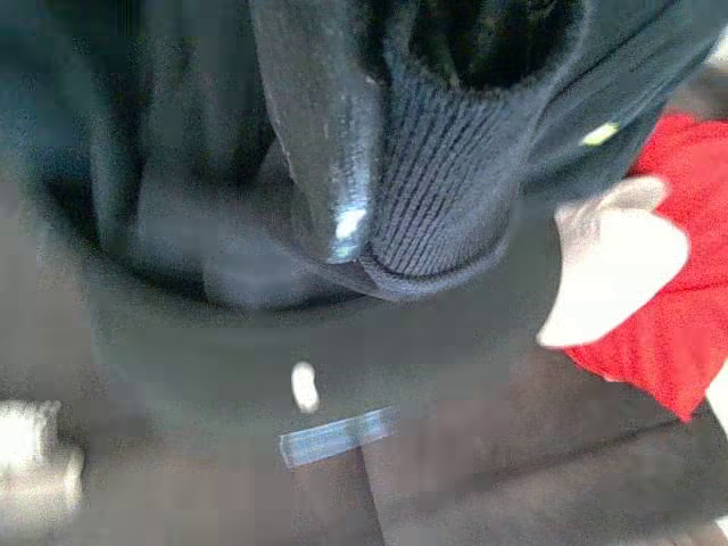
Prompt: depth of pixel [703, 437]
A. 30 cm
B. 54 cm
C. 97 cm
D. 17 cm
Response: C. 97 cm

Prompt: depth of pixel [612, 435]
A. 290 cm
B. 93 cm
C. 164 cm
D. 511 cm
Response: B. 93 cm

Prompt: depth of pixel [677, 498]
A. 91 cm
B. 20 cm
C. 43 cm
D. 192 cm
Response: A. 91 cm

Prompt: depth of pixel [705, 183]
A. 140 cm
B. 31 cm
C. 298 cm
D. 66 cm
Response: D. 66 cm

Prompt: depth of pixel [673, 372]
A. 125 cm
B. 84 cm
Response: B. 84 cm

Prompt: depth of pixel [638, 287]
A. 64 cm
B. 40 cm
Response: A. 64 cm

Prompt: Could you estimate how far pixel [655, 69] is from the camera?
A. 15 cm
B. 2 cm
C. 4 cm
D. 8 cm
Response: A. 15 cm

